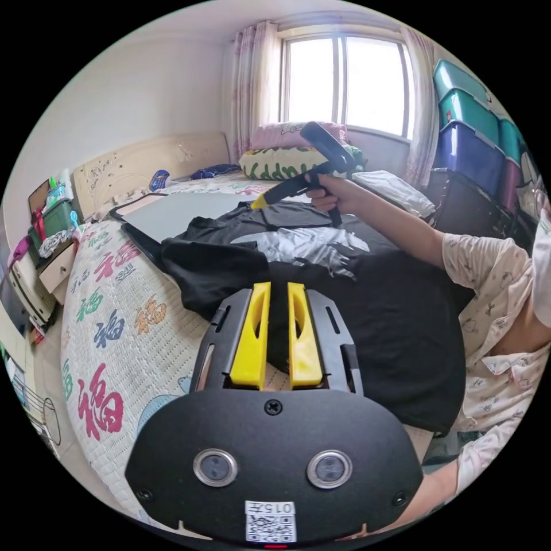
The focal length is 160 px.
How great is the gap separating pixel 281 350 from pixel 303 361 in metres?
0.16

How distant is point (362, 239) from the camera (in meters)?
0.43

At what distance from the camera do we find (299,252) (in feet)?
1.23

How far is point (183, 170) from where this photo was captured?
1751 mm

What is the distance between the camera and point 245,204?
614 mm

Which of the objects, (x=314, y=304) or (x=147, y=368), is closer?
(x=314, y=304)

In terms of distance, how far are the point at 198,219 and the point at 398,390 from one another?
24.11 inches

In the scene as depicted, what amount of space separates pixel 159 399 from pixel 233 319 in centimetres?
21.0

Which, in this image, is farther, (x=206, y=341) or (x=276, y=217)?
(x=276, y=217)

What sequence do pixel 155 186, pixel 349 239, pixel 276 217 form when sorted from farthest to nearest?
pixel 155 186 → pixel 276 217 → pixel 349 239

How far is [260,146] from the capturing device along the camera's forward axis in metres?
1.33

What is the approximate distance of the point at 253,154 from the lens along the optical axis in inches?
51.79

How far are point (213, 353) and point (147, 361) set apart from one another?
234 millimetres

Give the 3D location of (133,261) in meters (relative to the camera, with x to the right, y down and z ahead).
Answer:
(-0.447, -0.061, 0.378)

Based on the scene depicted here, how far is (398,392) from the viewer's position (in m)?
0.15

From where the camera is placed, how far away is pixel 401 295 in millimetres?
273

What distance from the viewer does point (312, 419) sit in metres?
0.04

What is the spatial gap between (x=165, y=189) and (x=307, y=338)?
206.5 cm

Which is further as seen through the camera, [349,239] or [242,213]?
[242,213]

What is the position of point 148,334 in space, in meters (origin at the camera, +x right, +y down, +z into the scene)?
(-0.226, 0.094, 0.221)

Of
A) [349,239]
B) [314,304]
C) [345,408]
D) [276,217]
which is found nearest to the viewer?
[345,408]

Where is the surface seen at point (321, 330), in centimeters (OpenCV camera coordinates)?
(2.3, 2.6, 8.1)
